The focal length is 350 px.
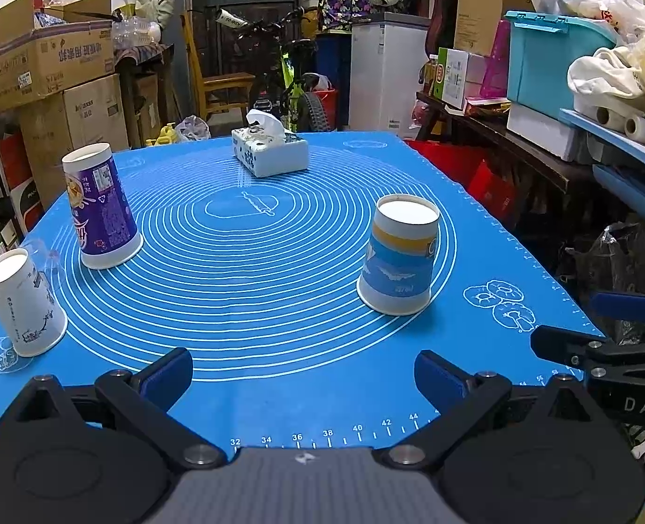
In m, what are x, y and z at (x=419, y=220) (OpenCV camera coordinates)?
(0.072, -0.031, 0.253)

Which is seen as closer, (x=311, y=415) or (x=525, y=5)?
(x=311, y=415)

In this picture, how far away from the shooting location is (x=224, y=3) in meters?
2.446

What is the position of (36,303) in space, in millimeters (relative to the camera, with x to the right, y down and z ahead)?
(-236, 33, 217)

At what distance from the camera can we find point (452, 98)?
3.555 feet

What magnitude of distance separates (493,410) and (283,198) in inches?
16.40

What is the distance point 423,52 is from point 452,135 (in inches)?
17.58

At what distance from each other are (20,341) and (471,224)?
51.4cm

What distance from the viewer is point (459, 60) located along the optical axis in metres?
0.990

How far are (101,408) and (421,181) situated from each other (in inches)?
20.80

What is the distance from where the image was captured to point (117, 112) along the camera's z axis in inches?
44.48

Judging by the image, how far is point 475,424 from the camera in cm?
6.8

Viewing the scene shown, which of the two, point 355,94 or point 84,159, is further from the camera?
point 355,94

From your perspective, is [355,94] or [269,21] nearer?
[269,21]

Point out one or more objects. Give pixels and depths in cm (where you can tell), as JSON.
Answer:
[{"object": "tissue box", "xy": [270, 150], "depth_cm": 49.9}, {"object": "clear glass", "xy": [45, 256]}, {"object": "white cup", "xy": [24, 303], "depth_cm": 20.5}, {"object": "purple cup", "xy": [99, 206], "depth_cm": 29.7}, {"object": "blue mat", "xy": [258, 291], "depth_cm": 31.0}]

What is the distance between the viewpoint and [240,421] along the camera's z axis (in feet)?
0.672

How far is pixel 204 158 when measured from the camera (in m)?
0.594

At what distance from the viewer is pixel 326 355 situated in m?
0.254
